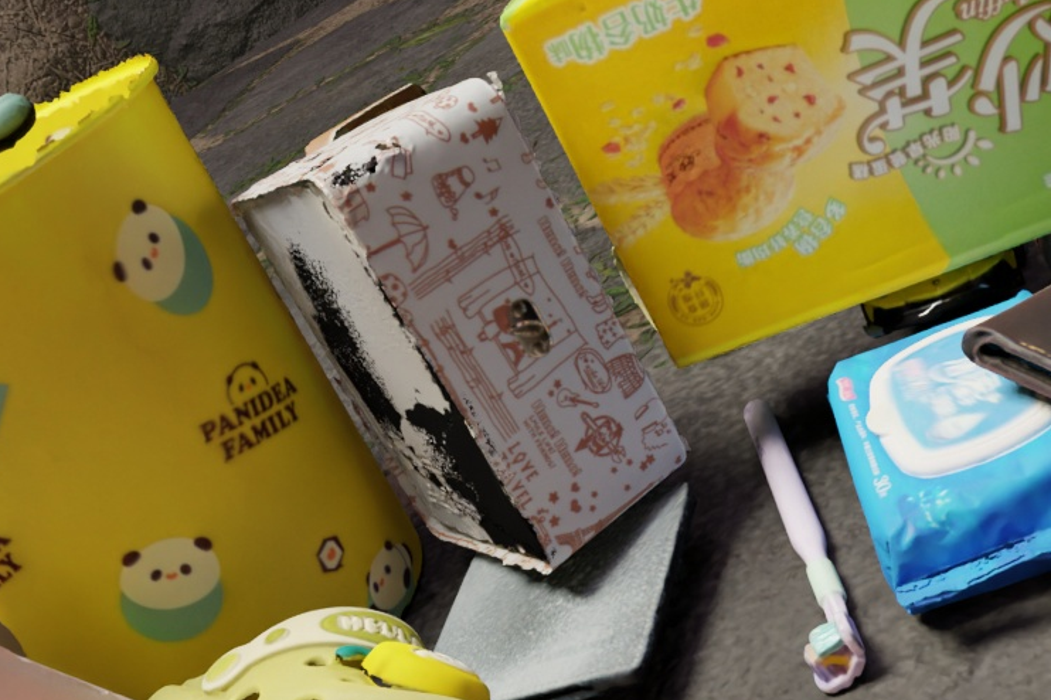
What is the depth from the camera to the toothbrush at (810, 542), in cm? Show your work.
Edge pixels: (766, 403), (838, 694)
Real size across the view ≈ 11.8 cm
Size in the image = √((838 - 766)² + (694 - 403)²) = 300 px
Focal length ≈ 1300 px
Distance = focal length × real size / size in the image = 1300 × 11.8 / 300 = 51.1 cm
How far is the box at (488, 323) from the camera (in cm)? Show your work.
Edge pixels: (345, 130), (580, 551)
Real size across the view ≈ 21.6 cm
Size in the image = √((580 - 345)² + (551 - 130)²) = 482 px
Distance = focal length × real size / size in the image = 1300 × 21.6 / 482 = 58.3 cm
